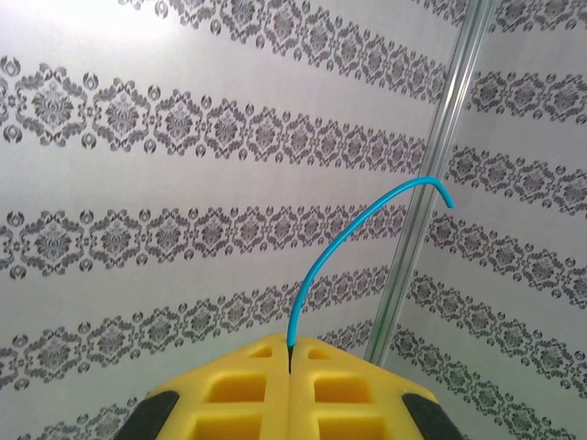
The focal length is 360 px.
Is the spot at (215, 254) farther from the camera than the spot at (463, 64)? Answer yes or no. no
How far from the camera would you say the spot at (371, 247) is? 71.4 centimeters
Distance of the spot at (346, 16) from the lens? 48.8 centimeters
Estimate depth: the spot at (523, 407). 62.5 centimeters
The spot at (365, 77) and the spot at (143, 211): which one is nearer to the camera? the spot at (143, 211)
Straight-line distance, the spot at (463, 64) to the spot at (143, 211)? 61.2 centimeters
Quick check: how far is the spot at (215, 254) from the spot at (346, 16)? 36.9 centimeters
